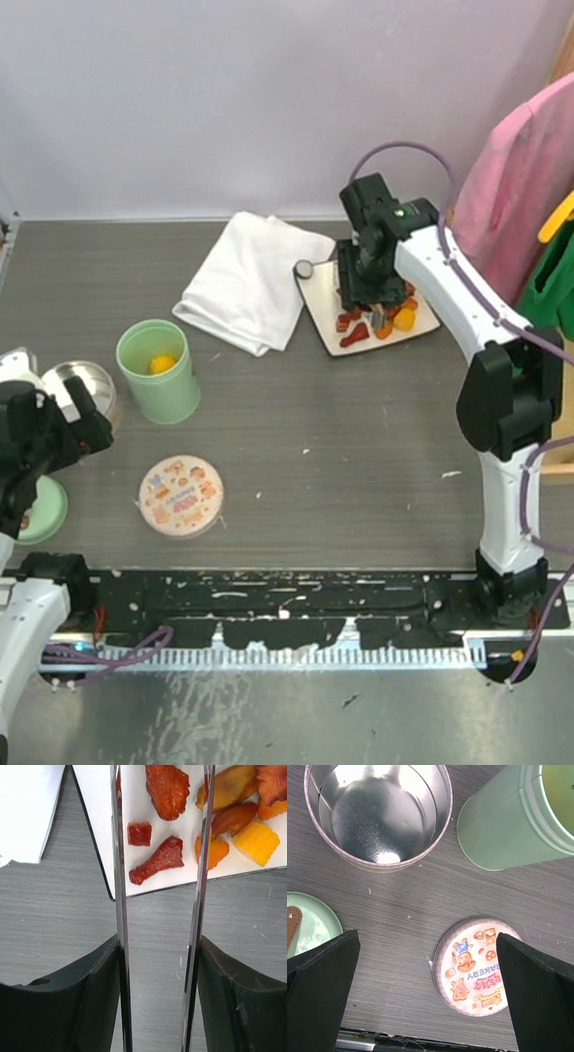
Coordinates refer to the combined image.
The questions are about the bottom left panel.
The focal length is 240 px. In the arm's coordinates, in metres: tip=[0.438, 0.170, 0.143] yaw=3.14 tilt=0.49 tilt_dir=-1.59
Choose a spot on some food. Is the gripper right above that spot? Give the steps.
Food: at (166, 860)
Going straight down, the gripper lands at: (160, 889)
Gap right in the picture ≈ 0.006 m
Gap up in the picture ≈ 0.033 m
Picture right, in the arm's axes = (cos(yaw), sin(yaw)) = (cos(3.14), sin(3.14)) = (-1.000, 0.002)
Picture up, in the arm's axes = (-sin(yaw), cos(yaw)) = (-0.002, -1.000)
Move = gap right · picture right + gap up · picture up = 0.006 · (-1.000, 0.002) + 0.033 · (-0.002, -1.000) = (-0.006, -0.033) m
Goal = tip + move = (0.438, 0.170) + (-0.006, -0.033) = (0.432, 0.137) m
Distance to move = √((-0.006)² + (-0.033)²) = 0.034 m
Lined up (within 0.02 m)? 0.034 ≥ 0.02, so no
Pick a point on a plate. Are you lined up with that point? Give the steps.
Plate: at (94, 813)
Going straight down, the gripper lands at: (160, 889)
Gap right in the picture ≈ -0.061 m
Gap up in the picture ≈ 0.077 m
Picture right, in the arm's axes = (cos(yaw), sin(yaw)) = (cos(3.14), sin(3.14)) = (-1.000, 0.002)
Picture up, in the arm's axes = (-sin(yaw), cos(yaw)) = (-0.002, -1.000)
Move = gap right · picture right + gap up · picture up = -0.061 · (-1.000, 0.002) + 0.077 · (-0.002, -1.000) = (0.061, -0.077) m
Goal = tip + move = (0.438, 0.170) + (0.061, -0.077) = (0.499, 0.093) m
Distance to move = √(0.061² + (-0.077)²) = 0.098 m
Lined up (within 0.02 m)? 0.098 ≥ 0.02, so no
